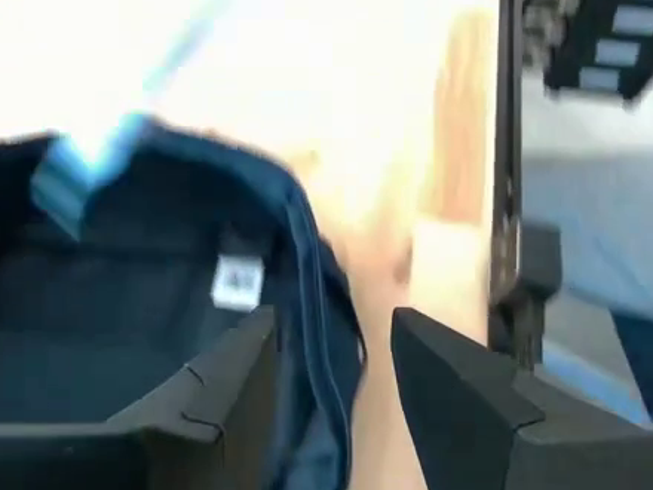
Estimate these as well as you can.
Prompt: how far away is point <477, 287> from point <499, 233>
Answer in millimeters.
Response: 50 millimeters

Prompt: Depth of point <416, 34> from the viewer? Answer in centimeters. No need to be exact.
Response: 49 centimeters

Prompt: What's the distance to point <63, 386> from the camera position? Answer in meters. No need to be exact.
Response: 0.29 meters

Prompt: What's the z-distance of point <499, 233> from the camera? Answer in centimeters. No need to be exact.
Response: 37 centimeters

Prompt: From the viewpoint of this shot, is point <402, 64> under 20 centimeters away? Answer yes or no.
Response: no

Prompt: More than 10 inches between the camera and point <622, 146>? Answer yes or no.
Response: yes

